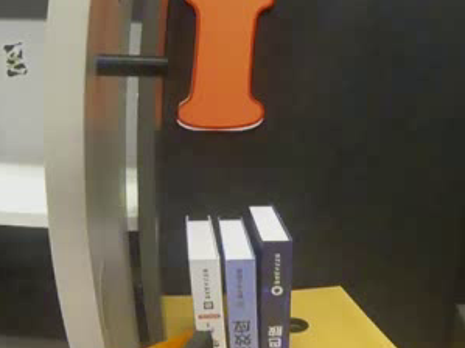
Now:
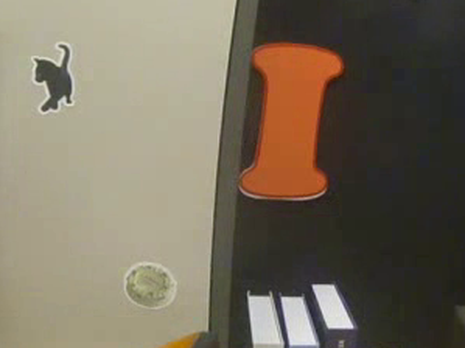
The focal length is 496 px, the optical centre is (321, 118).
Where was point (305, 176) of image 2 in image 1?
[241, 106]
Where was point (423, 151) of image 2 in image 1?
[355, 81]
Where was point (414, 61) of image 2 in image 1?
out of view
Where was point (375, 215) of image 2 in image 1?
[311, 146]
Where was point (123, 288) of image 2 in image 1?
hidden
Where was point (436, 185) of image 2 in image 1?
[370, 115]
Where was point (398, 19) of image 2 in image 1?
out of view
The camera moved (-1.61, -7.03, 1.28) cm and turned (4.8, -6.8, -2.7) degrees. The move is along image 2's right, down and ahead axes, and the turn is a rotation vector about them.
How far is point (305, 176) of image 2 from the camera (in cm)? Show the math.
Match in image 1: (241, 106)
Lens distortion: too large to triangulate
Depth by eye ≈ 92.2 cm
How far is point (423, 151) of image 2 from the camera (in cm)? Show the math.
Match in image 1: (355, 81)
Lens distortion: too large to triangulate
Depth by eye ≈ 99.0 cm
